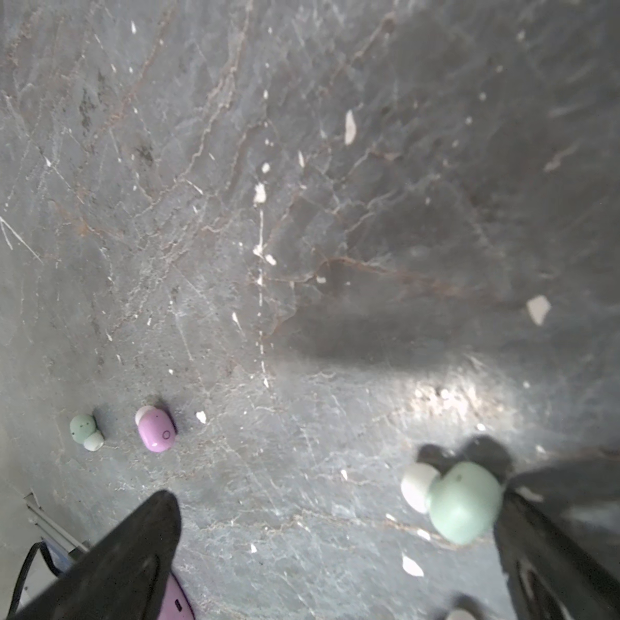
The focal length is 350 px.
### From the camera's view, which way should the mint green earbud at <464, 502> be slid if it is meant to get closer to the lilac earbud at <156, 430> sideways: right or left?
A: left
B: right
A

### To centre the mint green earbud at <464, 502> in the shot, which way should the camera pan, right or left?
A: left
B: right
B

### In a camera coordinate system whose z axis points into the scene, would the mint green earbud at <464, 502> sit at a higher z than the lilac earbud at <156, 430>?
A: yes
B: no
B

